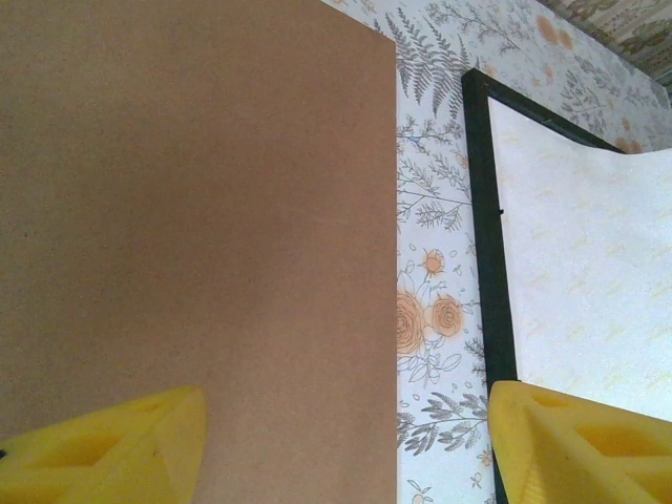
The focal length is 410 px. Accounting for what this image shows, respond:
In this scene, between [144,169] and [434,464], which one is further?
[434,464]

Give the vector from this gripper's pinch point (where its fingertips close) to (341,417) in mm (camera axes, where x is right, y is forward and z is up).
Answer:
(-1, 129, -56)

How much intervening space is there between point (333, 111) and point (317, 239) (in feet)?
0.305

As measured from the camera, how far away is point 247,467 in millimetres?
192

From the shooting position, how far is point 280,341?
8.49 inches

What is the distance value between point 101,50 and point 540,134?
0.383 metres

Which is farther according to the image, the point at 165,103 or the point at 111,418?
the point at 165,103

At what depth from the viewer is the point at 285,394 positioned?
8.26 inches

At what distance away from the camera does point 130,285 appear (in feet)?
0.608

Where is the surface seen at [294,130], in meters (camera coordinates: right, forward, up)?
(-0.028, 0.254, 0.076)

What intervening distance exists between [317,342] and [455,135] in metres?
0.216

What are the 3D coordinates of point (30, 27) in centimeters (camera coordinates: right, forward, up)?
(-14.5, 19.0, 10.5)

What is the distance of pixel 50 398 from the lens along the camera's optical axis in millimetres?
160

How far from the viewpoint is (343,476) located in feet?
0.706

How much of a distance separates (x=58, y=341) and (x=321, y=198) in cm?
15.2

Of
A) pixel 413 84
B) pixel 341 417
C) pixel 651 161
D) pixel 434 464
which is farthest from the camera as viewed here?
pixel 651 161

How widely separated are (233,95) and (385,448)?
0.729 ft

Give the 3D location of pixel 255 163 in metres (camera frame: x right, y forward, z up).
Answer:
(-0.048, 0.234, 0.051)

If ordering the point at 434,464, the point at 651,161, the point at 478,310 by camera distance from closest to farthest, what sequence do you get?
the point at 434,464, the point at 478,310, the point at 651,161

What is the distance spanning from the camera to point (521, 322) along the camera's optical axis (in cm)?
32.5

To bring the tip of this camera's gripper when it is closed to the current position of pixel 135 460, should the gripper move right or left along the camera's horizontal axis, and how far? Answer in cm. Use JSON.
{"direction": "left", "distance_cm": 3.4}

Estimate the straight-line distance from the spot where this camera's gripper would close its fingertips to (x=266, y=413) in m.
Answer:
0.124

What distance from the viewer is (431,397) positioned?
26.0cm

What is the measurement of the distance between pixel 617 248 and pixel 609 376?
148 millimetres

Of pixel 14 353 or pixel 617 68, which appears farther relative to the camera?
pixel 617 68

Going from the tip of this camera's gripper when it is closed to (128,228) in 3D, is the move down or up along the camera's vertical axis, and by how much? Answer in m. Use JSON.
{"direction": "up", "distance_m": 0.046}

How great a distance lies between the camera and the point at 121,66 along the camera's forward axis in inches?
8.18
